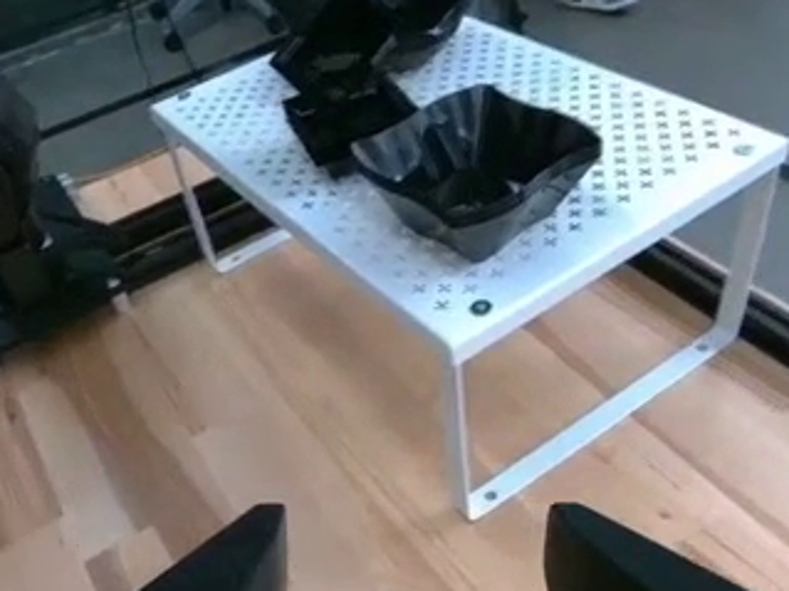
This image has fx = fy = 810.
The real-world width of the black dish at <481, 161> is close to 3 inches.
The black dish at <481, 161> sits 16 inches from the camera.
